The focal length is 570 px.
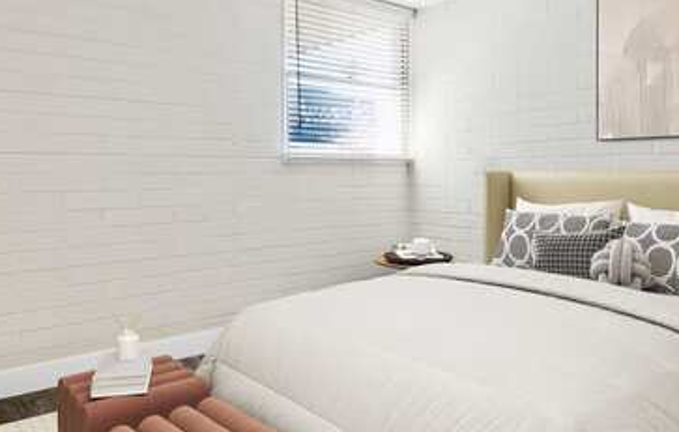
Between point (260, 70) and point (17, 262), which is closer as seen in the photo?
point (17, 262)

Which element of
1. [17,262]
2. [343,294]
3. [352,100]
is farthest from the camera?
[352,100]

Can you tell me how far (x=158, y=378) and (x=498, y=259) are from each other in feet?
6.55

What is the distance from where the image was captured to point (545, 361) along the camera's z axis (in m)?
1.65

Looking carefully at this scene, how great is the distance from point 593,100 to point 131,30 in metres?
2.83

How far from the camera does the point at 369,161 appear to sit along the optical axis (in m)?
4.45

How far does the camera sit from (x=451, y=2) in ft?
14.2

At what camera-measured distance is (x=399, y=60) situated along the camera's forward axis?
4628 millimetres

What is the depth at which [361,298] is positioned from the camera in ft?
7.83

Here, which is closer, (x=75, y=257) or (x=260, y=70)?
(x=75, y=257)

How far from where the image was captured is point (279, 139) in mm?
3927

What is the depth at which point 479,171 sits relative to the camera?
4225mm

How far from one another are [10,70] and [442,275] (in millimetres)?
2421

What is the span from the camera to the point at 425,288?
8.33 ft

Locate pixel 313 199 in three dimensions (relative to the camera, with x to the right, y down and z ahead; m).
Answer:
(-0.20, -0.13, 4.14)

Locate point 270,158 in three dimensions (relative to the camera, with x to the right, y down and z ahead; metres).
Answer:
(-0.48, -0.41, 3.89)

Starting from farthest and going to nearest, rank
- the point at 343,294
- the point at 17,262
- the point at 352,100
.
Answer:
1. the point at 352,100
2. the point at 17,262
3. the point at 343,294

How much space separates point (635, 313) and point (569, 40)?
219cm

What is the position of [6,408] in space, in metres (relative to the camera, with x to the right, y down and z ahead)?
(-1.63, 0.93, 2.78)

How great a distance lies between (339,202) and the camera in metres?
4.29

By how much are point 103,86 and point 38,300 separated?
1.21 meters

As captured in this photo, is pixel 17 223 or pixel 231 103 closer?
pixel 17 223

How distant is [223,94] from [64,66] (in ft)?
3.23
